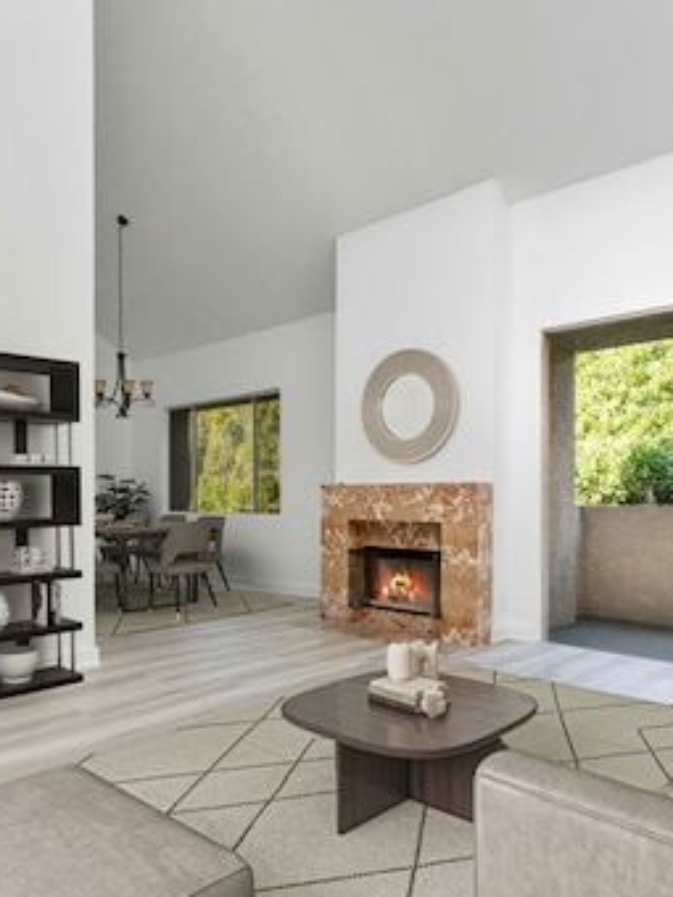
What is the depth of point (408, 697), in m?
2.419
